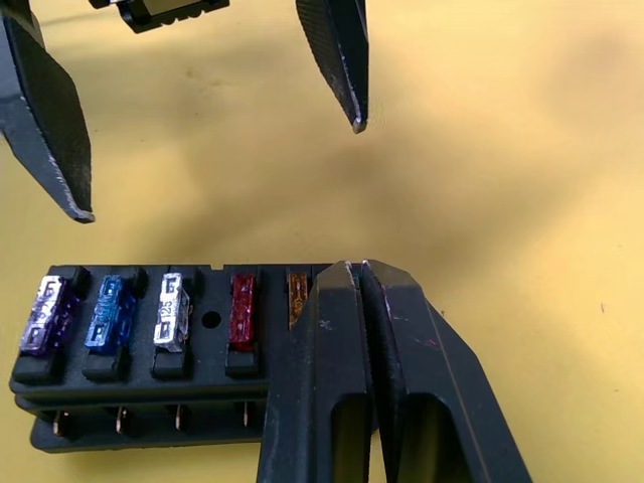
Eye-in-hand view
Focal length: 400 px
In a right-to-left scan of the image, is the blue fuse @ (x=108, y=332) met after or before the midpoint? Answer: after
Passing an item from the spot of the blue fuse @ (x=108, y=332) to the spot of the red fuse @ (x=243, y=324), which image direction does it move: right or left? Answer: right
